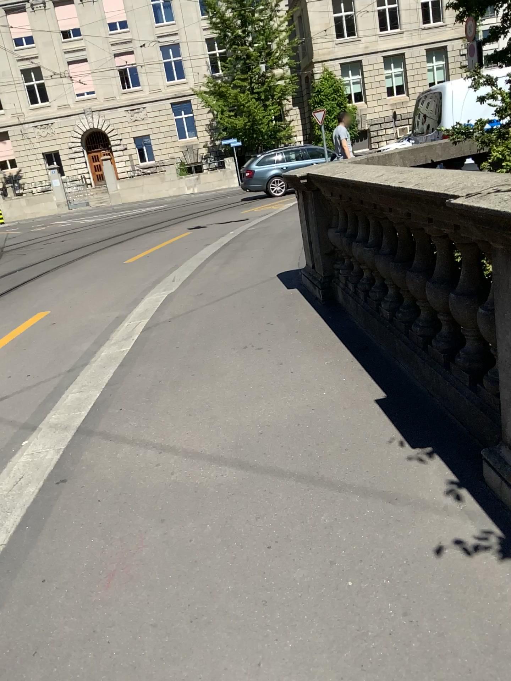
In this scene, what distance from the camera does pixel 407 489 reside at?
2.17 metres

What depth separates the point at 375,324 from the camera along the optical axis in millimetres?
3723

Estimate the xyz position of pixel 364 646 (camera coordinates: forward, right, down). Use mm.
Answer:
(1559, 297, 847)

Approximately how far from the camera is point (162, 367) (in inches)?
156

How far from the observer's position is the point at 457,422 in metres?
2.47

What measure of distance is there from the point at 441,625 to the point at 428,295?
1.57 meters

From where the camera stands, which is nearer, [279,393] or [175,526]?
[175,526]

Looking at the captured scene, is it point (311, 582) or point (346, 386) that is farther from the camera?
point (346, 386)

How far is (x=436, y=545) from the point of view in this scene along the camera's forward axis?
1.87 m

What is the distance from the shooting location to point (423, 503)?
6.82 feet

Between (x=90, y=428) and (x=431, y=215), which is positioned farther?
(x=90, y=428)

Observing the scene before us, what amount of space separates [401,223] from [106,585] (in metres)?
2.09

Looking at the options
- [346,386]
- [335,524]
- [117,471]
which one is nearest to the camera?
[335,524]

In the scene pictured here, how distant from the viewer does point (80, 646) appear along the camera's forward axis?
1760mm

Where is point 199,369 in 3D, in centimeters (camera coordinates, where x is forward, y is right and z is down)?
(380, -38, 21)

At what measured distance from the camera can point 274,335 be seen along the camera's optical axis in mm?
4191

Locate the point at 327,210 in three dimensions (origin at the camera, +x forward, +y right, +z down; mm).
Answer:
(4512, 564, -1022)

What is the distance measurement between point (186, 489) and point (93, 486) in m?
0.49

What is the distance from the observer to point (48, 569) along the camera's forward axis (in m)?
2.15

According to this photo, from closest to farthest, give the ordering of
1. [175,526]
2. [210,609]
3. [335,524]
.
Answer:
[210,609], [335,524], [175,526]

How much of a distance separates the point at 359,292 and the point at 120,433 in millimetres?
1972

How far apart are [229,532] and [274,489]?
0.94 feet

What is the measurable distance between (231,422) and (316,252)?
7.54ft
